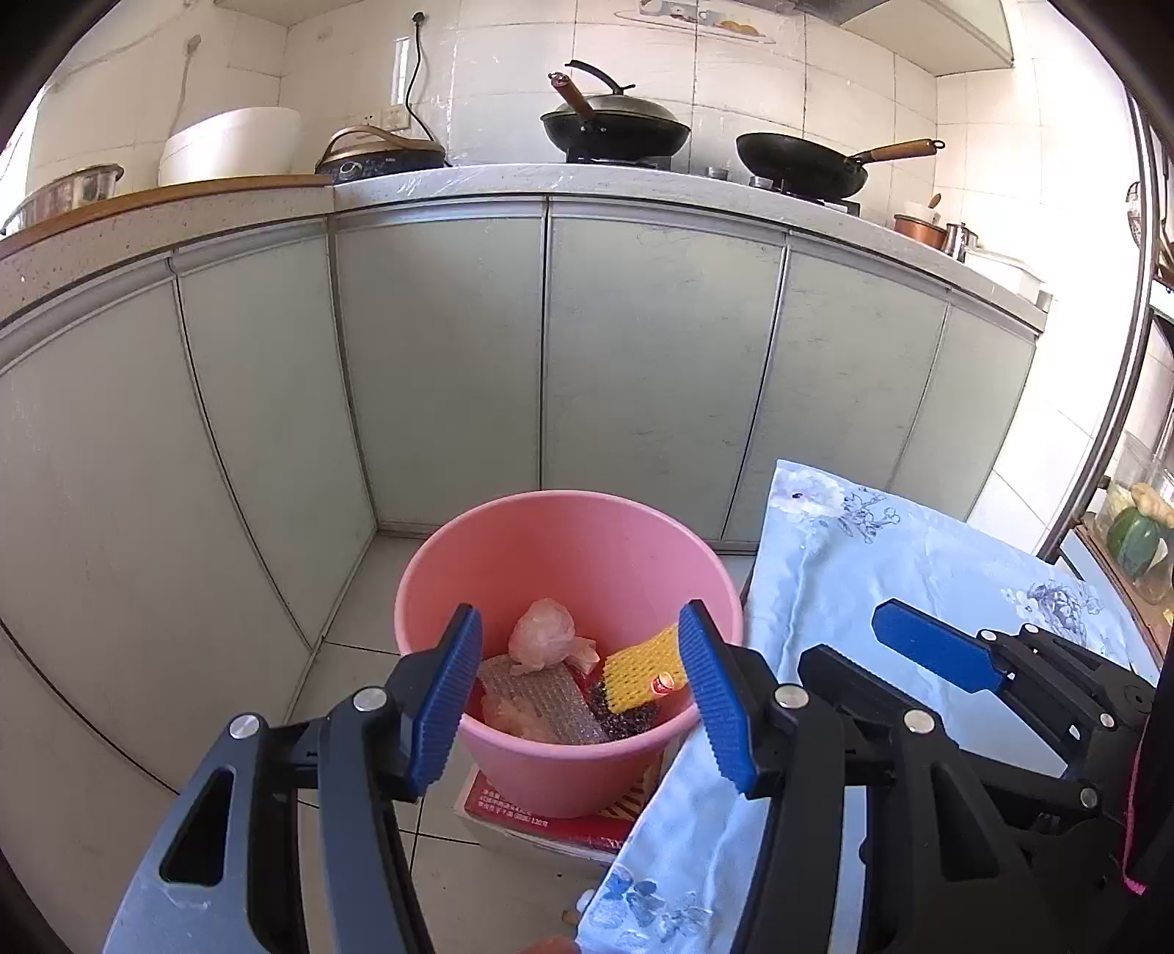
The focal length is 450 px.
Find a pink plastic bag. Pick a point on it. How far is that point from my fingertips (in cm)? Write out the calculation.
Where the fingertips would meet: pixel (583, 616), depth: about 13.1 cm
Pink plastic bag: pixel (544, 634), depth: about 38.5 cm
Ahead = object depth - fingertip depth = 38.5 - 13.1 = 25.4 cm
Right of the fingertips: about -3.5 cm
Down from the fingertips: about 8.5 cm
Distance = sqrt(ahead^2 + right^2 + down^2) = sqrt(25.4^2 + (-3.5)^2 + 8.5^2) = 27.0 cm
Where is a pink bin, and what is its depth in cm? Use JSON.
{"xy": [621, 564], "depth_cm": 38.9}
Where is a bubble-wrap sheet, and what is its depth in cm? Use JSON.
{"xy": [552, 690], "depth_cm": 38.3}
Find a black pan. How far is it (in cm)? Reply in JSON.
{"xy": [800, 166], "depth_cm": 66.6}
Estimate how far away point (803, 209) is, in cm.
56.1
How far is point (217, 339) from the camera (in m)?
0.394
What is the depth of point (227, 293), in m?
0.391
